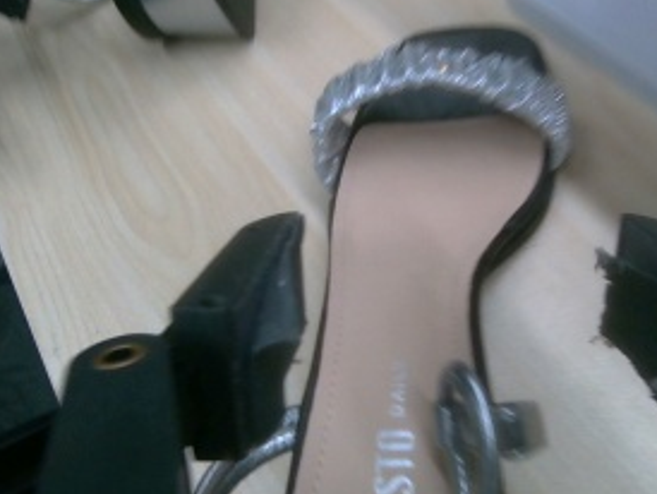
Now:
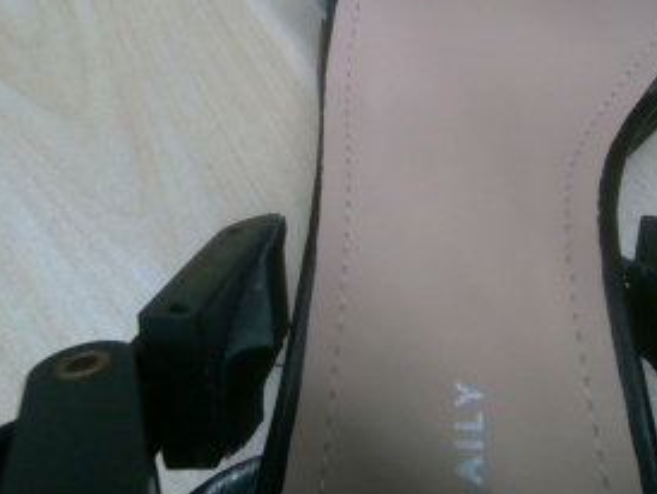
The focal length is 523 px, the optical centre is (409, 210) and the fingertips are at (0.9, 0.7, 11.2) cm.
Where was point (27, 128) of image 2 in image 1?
[157, 267]
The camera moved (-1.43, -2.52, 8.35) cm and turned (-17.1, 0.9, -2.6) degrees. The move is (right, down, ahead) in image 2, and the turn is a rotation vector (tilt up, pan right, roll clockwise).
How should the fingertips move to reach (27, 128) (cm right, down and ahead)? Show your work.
Match in image 1: (157, 267)
Lens distortion: small
With the camera's turn undone = (157, 267) rotated by (17.1, -0.9, 2.6) degrees = (144, 97)
Shift in x = 144 - 27 = 117 px
Pixels from centre = 144 - 409 = -265 px
Depth = (focal length × move right - pixels from centre × move ahead) / shift = (523 × (-1.43) - (-265) × 8.35) / 117 = (-747.89 - (-2212.75)) / 117 = 1464.86 / 117 = 12.5 cm
Right of the camera = (x - centre x) × depth / focal length = (27 - 409) × 12.5 / 523 = -9.1 cm
Down from the camera = (y - centre y) × depth / focal length = (128 - 210) × 12.5 / 523 = -2.0 cm
From the fingertips = (right, down, depth) - fingertips = (-9.1, -2.0, 12.5) - (0.9, 0.7, 11.2) = (-10.0, -2.7, 1.3) cm
Between the fingers? no
